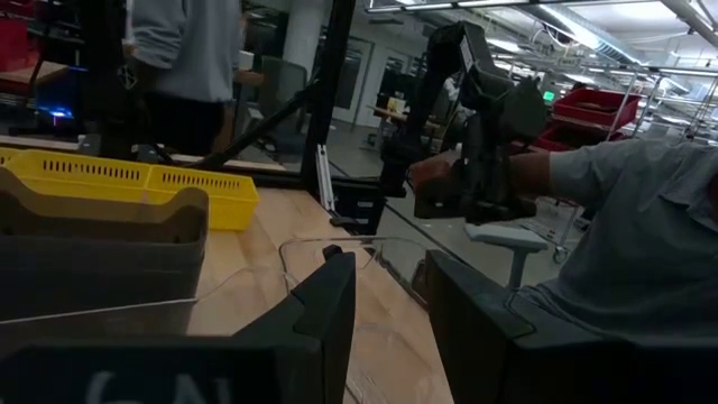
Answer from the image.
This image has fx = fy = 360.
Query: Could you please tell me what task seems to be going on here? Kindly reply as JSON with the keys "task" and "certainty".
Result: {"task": "a seated person seems to be holding or guiding a black robot arm beside a workbench", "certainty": "moderate"}
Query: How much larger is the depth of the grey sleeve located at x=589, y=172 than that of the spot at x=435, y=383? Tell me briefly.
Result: About 20.8 centimetres.
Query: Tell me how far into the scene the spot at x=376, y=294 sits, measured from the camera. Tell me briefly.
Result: 49.6 centimetres or so.
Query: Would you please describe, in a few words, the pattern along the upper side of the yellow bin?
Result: A row of narrow slots
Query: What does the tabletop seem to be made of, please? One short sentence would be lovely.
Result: The tabletop seems to be made of light-coloured wood.
